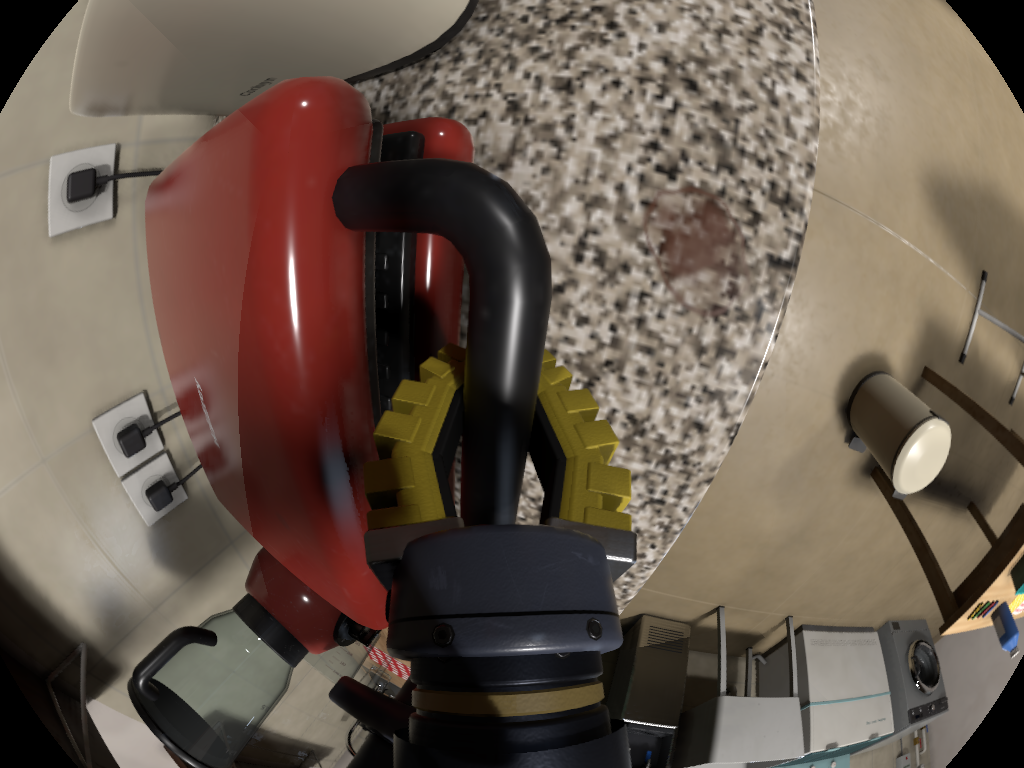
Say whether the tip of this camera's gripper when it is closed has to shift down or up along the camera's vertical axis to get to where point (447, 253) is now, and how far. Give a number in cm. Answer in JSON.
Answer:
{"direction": "up", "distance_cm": 6.3}

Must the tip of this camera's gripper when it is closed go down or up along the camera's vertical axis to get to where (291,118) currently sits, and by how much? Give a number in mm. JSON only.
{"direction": "up", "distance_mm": 74}

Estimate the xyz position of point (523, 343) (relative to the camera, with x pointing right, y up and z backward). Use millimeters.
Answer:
(3, 10, -86)

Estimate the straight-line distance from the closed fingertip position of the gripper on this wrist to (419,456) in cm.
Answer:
4.5

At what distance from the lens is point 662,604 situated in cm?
145.4

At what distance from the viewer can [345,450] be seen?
0.119 m

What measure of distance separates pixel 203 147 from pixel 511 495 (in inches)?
7.06

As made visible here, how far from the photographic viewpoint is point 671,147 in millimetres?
126

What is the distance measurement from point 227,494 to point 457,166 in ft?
0.911

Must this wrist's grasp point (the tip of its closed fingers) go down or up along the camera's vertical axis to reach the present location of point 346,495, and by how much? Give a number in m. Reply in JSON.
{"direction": "down", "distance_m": 0.042}

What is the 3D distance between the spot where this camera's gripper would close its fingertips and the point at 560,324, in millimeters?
76

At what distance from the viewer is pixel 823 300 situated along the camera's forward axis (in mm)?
745

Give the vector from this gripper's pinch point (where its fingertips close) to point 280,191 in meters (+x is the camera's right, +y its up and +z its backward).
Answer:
(-0.057, 0.055, 0.052)

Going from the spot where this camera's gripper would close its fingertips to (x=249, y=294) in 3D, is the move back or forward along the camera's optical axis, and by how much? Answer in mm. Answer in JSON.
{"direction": "back", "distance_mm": 39}

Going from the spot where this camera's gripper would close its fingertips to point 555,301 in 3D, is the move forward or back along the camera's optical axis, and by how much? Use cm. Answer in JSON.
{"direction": "forward", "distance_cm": 5.6}

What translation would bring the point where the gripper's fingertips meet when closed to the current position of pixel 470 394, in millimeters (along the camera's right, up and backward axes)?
(-6, 0, 26)

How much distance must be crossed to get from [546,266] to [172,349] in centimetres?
23.7

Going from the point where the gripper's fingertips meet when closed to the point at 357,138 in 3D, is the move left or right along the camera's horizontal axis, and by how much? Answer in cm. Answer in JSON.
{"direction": "left", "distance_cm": 4.1}

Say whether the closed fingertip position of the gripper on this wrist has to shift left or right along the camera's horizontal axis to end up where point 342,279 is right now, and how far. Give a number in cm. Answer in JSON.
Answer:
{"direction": "left", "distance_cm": 4.7}

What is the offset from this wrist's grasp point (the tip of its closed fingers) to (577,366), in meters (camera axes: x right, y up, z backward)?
(0.042, 0.012, -0.066)
